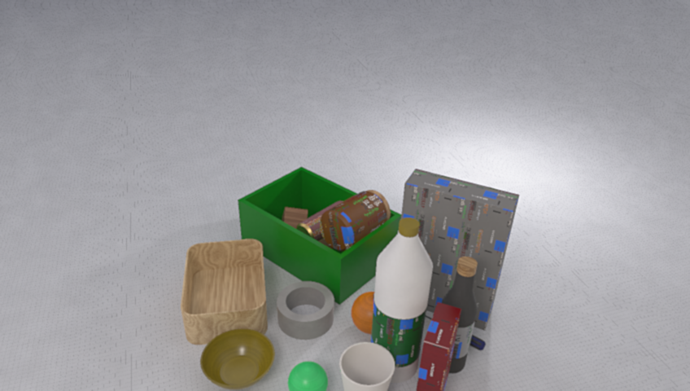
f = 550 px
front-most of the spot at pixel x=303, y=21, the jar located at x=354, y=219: The jar located at x=354, y=219
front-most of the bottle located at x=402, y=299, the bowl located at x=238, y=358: The bottle
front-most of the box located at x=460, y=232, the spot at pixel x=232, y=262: The box located at x=460, y=232
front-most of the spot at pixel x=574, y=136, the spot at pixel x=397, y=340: The spot at pixel x=397, y=340
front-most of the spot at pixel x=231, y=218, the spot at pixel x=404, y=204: The spot at pixel x=404, y=204
